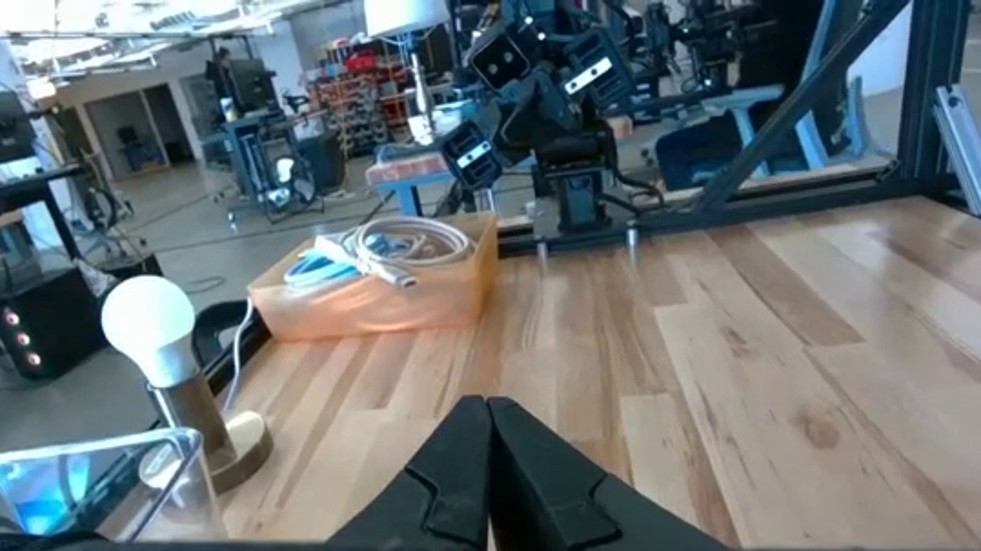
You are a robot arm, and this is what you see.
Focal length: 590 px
### What advance is still needed to bring the fingertips level with the lamp at (x=148, y=310)?
28.4 cm

### Lateral offset direction of the lamp at (x=148, y=310) relative to the TCP: left or right?
left

